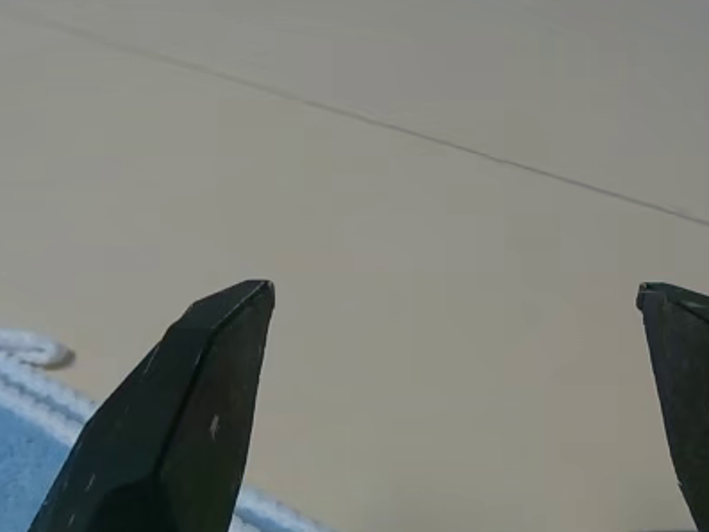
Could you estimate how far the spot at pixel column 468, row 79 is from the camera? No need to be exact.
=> 46 cm from the camera.
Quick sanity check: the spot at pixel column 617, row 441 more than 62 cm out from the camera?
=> no
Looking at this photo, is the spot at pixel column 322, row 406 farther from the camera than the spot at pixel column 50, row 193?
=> no
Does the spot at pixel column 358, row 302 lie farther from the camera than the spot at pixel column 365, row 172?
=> no
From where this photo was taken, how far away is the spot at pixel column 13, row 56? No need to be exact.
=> Close to 48 cm.
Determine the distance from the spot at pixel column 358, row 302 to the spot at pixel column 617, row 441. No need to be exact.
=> The distance is about 12 cm.
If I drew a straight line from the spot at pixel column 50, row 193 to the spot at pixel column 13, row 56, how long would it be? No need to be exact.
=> Around 18 cm, point to point.
